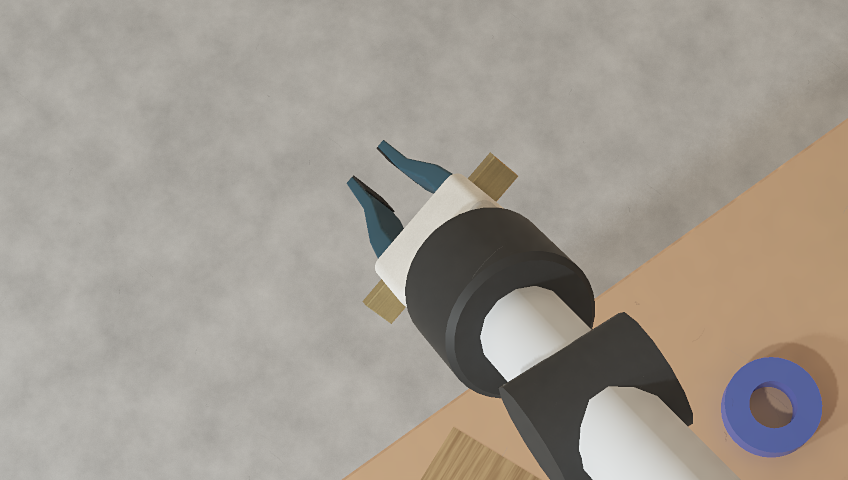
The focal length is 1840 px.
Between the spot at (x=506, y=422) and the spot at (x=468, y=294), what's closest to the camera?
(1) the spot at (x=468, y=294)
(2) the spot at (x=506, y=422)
(1)
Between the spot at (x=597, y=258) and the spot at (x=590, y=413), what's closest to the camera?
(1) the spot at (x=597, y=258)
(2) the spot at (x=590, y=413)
(2)
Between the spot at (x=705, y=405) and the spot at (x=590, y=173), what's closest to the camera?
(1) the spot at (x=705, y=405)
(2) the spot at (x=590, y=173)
(1)
